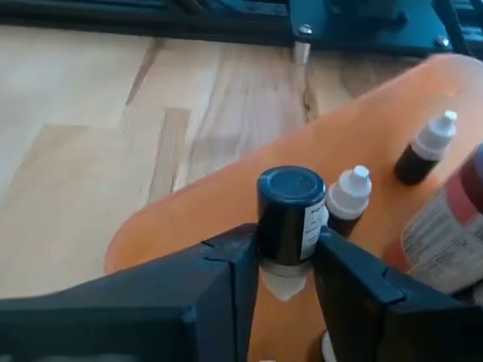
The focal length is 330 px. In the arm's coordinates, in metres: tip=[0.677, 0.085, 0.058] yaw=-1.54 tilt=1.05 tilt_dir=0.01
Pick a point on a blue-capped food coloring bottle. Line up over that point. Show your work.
Blue-capped food coloring bottle: pixel (288, 216)
Where the gripper would land: (290, 236)
Gap right in the image ≈ -0.003 m
Gap up in the image ≈ -0.009 m, ignoring height (the point only appears above the landing spot because of the viewpoint)
Image right, in the arm's axes = (cos(yaw), sin(yaw)) = (cos(-1.54), sin(-1.54)) = (0.031, -1.000)
Image up, in the arm's axes = (-sin(yaw), cos(yaw)) = (1.000, 0.031)
Move = gap right × image right + gap up × image up = -0.003 × (0.031, -1.000) + (-0.009) × (1.000, 0.031) = (-0.009, 0.003) m
Goal = tip + move = (0.677, 0.085) + (-0.009, 0.003) = (0.668, 0.088) m
Length of the move = √((-0.009)² + 0.003²) = 0.009 m
Lined up already (within 0.02 m)? 0.009 < 0.02, so yes
